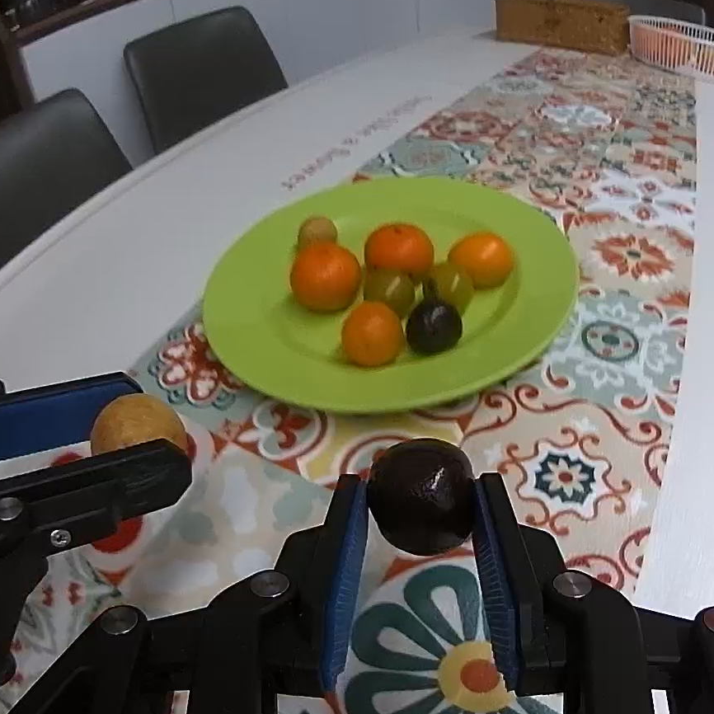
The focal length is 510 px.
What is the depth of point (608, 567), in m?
0.18
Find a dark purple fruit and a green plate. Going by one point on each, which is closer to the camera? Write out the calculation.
Dark purple fruit: at (422, 484), depth: about 11.4 cm
Green plate: at (285, 350), depth: about 26.0 cm
Compare the depths: 11.4 < 26.0
Answer: dark purple fruit
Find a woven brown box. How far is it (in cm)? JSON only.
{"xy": [528, 19], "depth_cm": 81.9}
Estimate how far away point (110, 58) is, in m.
0.80
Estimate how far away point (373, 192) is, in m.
0.36
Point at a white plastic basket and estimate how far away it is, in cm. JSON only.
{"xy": [674, 45], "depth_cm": 68.2}
